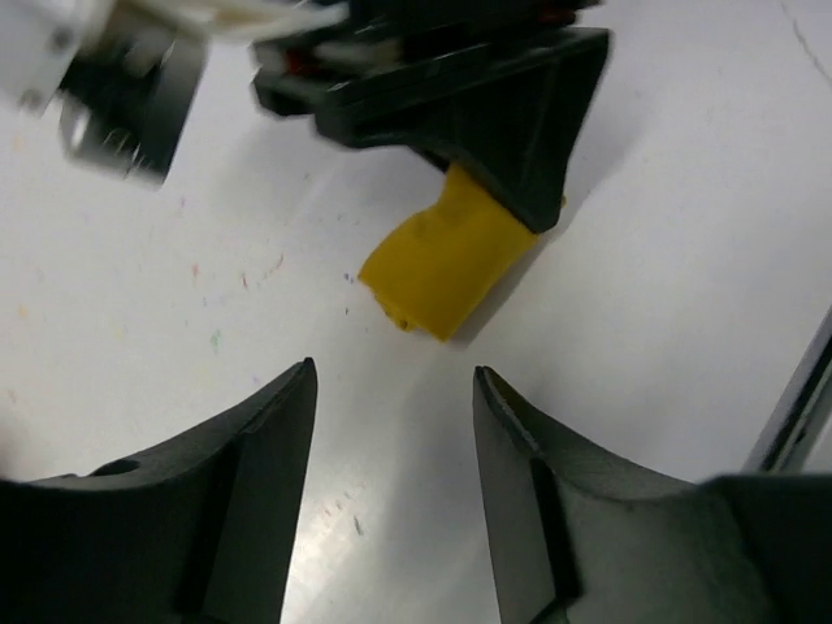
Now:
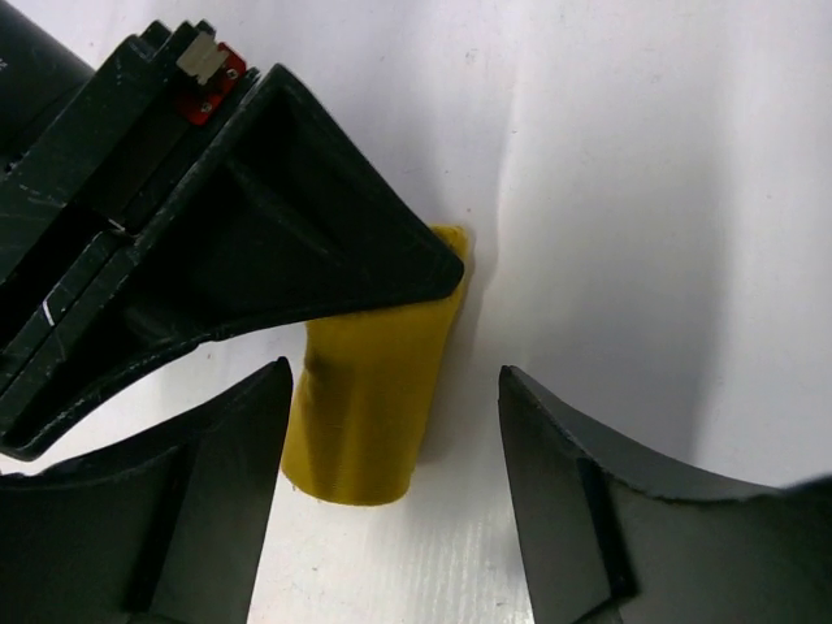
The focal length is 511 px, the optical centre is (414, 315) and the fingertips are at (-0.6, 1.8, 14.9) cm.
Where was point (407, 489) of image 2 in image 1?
[447, 337]
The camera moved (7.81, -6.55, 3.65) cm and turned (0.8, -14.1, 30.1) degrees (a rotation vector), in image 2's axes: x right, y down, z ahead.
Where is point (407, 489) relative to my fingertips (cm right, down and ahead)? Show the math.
Match in image 1: (447, 337)
Lens distortion: small
Corrected for the turn = (447, 337) rotated by (-0.8, 14.1, -30.1) degrees = (581, 291)
Disparity in y = 291 - 489 = -198 px
Pixels from centre = 291 - 315 = -24 px
Depth = (focal length * move down - pixels from centre * move ahead) / disparity = (511 * (-6.55) - (-24) * 3.65) / (-198) = (-3347.05 - (-87.6)) / (-198) = -3259.45 / (-198) = 16.5 cm
Right of the camera = (x - centre x) * depth / focal length = (407 - 414) * 16.5 / 511 = -0.2 cm
Down from the camera = (y - centre y) * depth / focal length = (489 - 315) * 16.5 / 511 = 5.6 cm
Offset = (right, down, depth) - fingertips = (-0.2, 5.6, 16.5) - (-0.6, 1.8, 14.9) = (0.4, 3.8, 1.6) cm
Would the fingertips close on that exact spot? no
